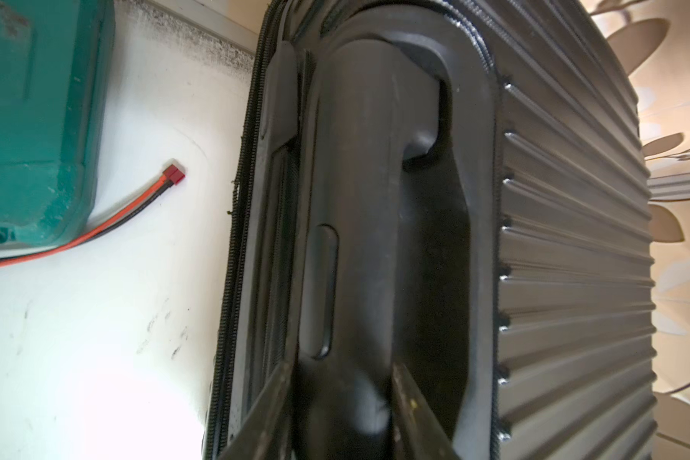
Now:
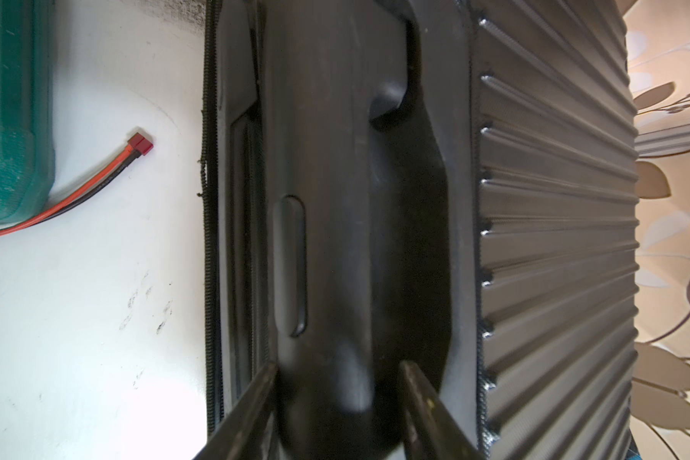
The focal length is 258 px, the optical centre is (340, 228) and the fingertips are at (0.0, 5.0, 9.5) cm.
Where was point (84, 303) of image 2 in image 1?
[106, 325]
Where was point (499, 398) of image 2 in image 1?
[513, 451]
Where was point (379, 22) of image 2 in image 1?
[417, 80]
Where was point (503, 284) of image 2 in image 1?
[520, 331]
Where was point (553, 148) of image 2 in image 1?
[571, 203]
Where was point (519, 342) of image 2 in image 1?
[536, 393]
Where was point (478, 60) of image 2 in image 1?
[502, 118]
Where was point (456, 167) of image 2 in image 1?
[479, 213]
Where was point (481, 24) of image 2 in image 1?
[507, 88]
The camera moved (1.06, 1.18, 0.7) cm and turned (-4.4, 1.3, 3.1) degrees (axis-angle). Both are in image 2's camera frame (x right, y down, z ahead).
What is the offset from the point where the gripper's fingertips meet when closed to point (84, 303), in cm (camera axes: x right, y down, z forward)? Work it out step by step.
Same point in image 1: (106, 325)
Lens distortion: small
Without the rotation = (106, 325) rotated by (4.4, -1.3, -3.1) degrees = (107, 317)
Shift in x = 107 − 84 = 23 px
Pixels from centre = 107 − 340 = -233 px
Depth = (focal length × move right − pixels from centre × move ahead) ÷ shift = (258 × 1.06 − (-233) × 0.7) ÷ 23 = (273.48 − (-163.1)) ÷ 23 = 436.58 ÷ 23 = 19.0 cm
Right of the camera ≈ -19.0 cm
Down from the camera ≈ 5.2 cm
Offset = (right, down, depth) − fingertips = (-19.0, 5.2, 19.0) − (0.0, 5.0, 9.5) = (-19.0, 0.2, 9.5) cm
Between the fingers? no
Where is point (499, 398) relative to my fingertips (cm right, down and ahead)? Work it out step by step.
Same point in image 1: (513, 451)
Lens distortion: small, but non-square pixels can throw off triangulation
Depth by eye ≈ 12.3 cm
Right of the camera ≈ 7.6 cm
Down from the camera ≈ 7.6 cm
Offset = (right, down, depth) − fingertips = (7.6, 7.6, 12.3) − (0.0, 5.0, 9.5) = (7.6, 2.6, 2.8) cm
Between the fingers? no
